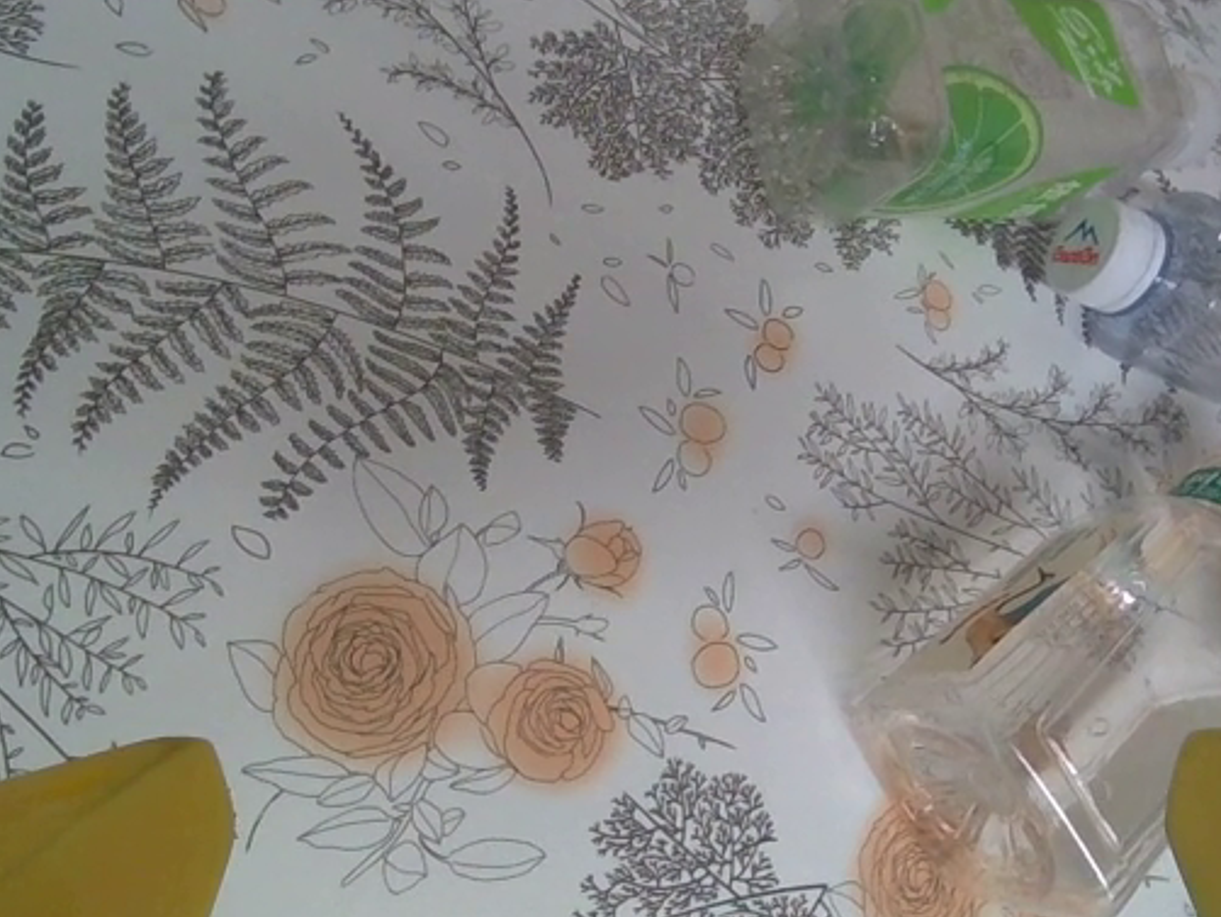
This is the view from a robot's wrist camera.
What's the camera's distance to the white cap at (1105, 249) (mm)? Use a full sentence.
The white cap at (1105, 249) sits 276 millimeters from the camera.
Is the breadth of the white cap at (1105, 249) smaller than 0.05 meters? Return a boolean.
true
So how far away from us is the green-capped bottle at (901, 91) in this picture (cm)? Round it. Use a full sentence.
From where the picture was taken, the green-capped bottle at (901, 91) is about 23 centimeters away.
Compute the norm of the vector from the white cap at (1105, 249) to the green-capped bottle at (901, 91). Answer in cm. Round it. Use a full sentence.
The segment joining the white cap at (1105, 249) and the green-capped bottle at (901, 91) has a length of 9 centimeters.
